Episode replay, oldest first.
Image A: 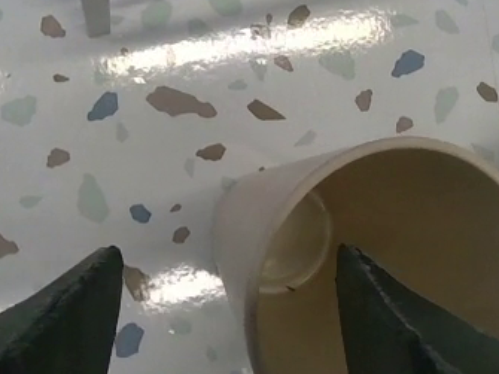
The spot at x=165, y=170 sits 26.1 cm from the camera.
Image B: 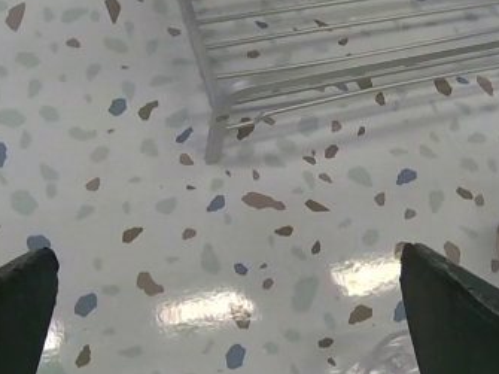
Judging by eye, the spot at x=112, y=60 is 44.3 cm from the camera.
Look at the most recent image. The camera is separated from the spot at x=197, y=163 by 42.2 cm.
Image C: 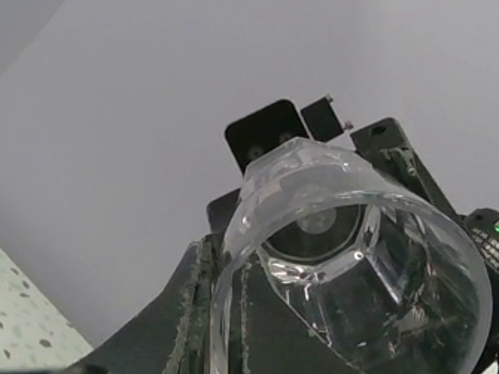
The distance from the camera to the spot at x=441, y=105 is 79.3 cm.
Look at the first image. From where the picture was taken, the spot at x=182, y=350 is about 26.8 cm away.
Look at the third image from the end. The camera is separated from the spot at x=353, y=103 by 27.9 cm.
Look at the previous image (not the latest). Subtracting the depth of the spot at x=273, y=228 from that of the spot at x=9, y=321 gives -29.2 cm.
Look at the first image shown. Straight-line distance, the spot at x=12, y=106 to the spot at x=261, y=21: 11.6 cm.
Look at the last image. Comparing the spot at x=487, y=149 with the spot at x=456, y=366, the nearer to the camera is the spot at x=456, y=366.
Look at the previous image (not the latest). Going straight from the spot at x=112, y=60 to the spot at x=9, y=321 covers 35.2 cm.
